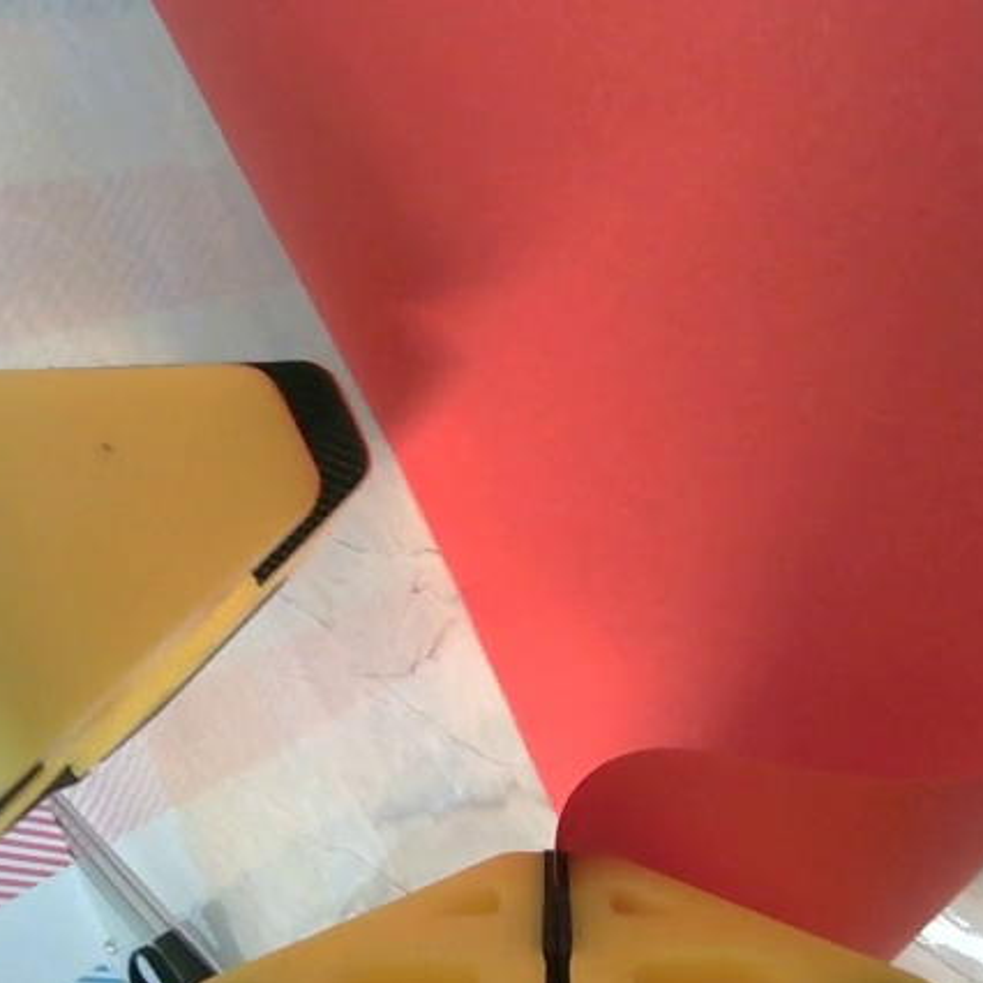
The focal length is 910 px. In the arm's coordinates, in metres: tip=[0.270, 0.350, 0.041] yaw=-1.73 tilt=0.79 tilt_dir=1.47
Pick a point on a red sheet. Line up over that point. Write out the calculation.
Red sheet: at (771, 328)
Spot straight below the gripper: (705, 778)
Offset right in the picture ≈ 0.001 m
Offset up in the picture ≈ 0.054 m
Picture right, in the arm's axes = (cos(yaw), sin(yaw)) = (cos(-1.73), sin(-1.73)) = (-0.159, -0.987)
Picture up, in the arm's axes = (-sin(yaw), cos(yaw)) = (0.987, -0.159)
Move = offset right × picture right + offset up × picture up = 0.001 × (-0.159, -0.987) + 0.054 × (0.987, -0.159) = (0.053, -0.010) m
New position = tip + move = (0.270, 0.350) + (0.053, -0.010) = (0.323, 0.340) m
Length of the move = √(0.053² + (-0.010)²) = 0.054 m
Lined up before the move (within 0.02 m)? 0.054 ≥ 0.02, so no
